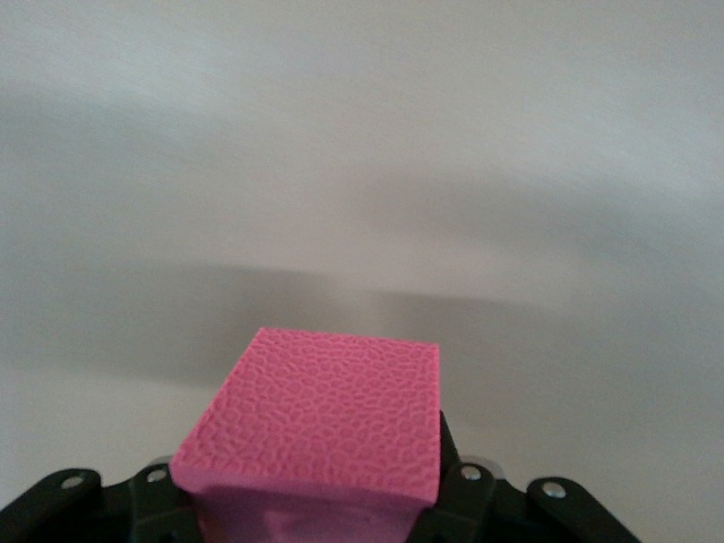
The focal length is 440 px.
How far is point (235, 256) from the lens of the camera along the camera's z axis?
0.231m

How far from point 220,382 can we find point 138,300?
64 millimetres

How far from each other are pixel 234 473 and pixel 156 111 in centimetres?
18.2

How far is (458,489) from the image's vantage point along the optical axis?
0.108m

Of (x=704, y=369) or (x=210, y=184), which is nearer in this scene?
(x=210, y=184)

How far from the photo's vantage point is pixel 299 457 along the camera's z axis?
0.327 feet

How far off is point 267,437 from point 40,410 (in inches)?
9.20

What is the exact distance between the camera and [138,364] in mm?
250

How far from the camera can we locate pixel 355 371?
0.128 meters

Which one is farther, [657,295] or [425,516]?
[657,295]

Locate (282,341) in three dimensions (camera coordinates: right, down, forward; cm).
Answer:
(-2.7, 2.1, 14.0)

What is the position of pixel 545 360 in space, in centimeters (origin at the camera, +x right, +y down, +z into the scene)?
(10.2, 4.7, 24.7)

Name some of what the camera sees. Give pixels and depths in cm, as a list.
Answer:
- red block (321, 416): 11.1 cm

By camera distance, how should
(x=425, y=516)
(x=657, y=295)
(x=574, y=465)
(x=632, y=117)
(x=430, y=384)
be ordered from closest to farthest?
(x=425, y=516), (x=430, y=384), (x=632, y=117), (x=657, y=295), (x=574, y=465)

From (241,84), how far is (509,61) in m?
0.126

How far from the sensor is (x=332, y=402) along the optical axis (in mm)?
116

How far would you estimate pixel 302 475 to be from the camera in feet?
0.313

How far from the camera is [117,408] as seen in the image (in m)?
0.259
